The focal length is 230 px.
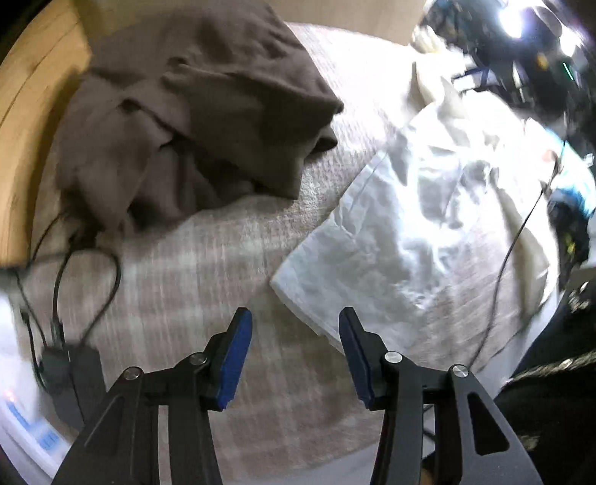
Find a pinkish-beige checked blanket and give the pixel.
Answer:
(208, 267)

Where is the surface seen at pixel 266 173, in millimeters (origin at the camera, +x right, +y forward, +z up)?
(-27, 196, 60)

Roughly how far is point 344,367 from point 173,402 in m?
0.178

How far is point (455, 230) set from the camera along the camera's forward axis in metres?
0.211

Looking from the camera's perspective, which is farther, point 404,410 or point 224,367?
point 224,367

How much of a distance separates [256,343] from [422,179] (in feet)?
0.750

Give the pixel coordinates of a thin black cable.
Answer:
[504, 263]

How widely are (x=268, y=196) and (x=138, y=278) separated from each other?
0.145 m

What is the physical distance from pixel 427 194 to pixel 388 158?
5.5 centimetres

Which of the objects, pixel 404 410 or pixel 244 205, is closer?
pixel 404 410

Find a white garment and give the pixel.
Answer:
(405, 229)

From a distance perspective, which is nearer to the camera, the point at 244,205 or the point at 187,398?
the point at 187,398

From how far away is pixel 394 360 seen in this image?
0.234 ft

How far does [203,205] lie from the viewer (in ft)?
0.635

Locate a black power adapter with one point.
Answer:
(68, 370)

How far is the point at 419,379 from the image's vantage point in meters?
0.061

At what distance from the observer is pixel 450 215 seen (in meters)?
0.214

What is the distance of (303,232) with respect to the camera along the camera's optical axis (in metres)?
0.213

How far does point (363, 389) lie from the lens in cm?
6.9

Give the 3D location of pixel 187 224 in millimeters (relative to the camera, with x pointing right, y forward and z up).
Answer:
(-100, 195, 17)

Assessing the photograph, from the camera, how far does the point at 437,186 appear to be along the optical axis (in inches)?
8.47
